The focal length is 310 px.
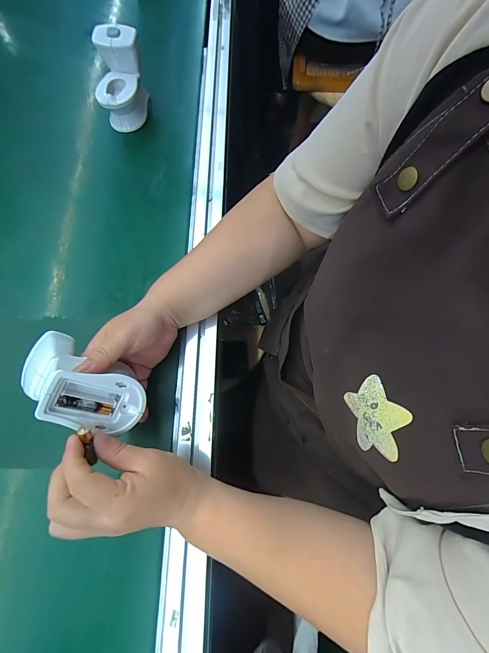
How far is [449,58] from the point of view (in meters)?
0.188

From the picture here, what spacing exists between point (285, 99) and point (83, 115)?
3.232 feet

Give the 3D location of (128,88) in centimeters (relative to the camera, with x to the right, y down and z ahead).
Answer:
(-18.0, -36.9, 47.8)

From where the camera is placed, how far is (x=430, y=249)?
8.44 inches

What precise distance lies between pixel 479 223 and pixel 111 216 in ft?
1.474

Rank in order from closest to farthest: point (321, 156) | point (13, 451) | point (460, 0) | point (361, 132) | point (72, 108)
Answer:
point (460, 0)
point (361, 132)
point (321, 156)
point (13, 451)
point (72, 108)

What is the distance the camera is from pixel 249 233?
1.148 ft

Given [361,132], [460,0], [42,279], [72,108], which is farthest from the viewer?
[72,108]

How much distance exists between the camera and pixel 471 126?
0.179m

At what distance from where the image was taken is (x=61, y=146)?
1.646 feet

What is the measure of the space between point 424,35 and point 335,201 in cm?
12.8

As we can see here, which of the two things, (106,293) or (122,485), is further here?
(106,293)

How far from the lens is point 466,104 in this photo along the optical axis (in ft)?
0.599

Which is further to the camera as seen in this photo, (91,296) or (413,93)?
(91,296)

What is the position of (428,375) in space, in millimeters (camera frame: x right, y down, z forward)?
(132, 35, 221)

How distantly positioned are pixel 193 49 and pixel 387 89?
0.553m

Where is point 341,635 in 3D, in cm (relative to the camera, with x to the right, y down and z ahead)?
(7.8, 24.9, 24.8)

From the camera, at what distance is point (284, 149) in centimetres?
142.5

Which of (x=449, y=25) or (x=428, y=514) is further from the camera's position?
(x=428, y=514)

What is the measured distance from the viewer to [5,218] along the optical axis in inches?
18.48

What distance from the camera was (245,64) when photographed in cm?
101.0

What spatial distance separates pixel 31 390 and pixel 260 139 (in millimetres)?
1378

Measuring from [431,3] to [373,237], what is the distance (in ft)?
0.481
